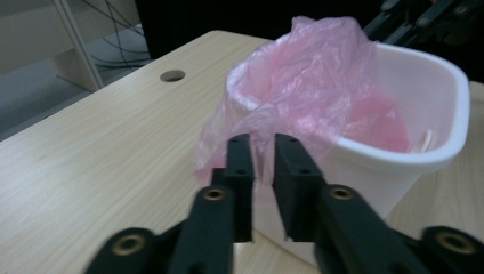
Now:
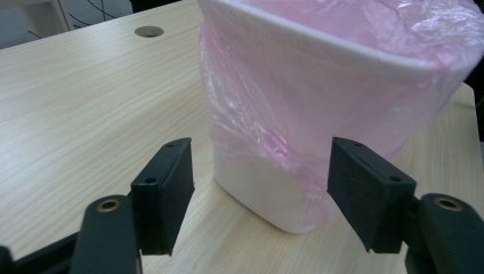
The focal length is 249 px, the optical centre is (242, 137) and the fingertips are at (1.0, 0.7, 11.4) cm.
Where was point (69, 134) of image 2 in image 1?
[123, 186]
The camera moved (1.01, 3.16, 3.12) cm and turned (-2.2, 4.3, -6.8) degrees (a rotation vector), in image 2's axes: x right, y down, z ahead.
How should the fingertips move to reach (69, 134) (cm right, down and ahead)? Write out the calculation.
In image 1: (123, 186)
Lens distortion: small
Without the rotation = (123, 186) rotated by (2.2, -4.3, 6.8) degrees = (95, 162)
Disparity in y = 162 − 134 = 28 px
Pixels from centre = 162 − 137 = 25 px
Depth = (focal length × move down − pixels from centre × move ahead) ÷ disparity = (249 × 3.16 − 25 × 3.12) ÷ 28 = (786.84 − 78) ÷ 28 = 708.84 ÷ 28 = 25.3 cm
Right of the camera ≈ -17.8 cm
Down from the camera ≈ -0.3 cm
Offset = (right, down, depth) − fingertips = (-17.8, -0.3, 25.3) − (1.0, 0.7, 11.4) = (-18.8, -1.0, 13.9) cm
Would closing now pinch that exact spot? no
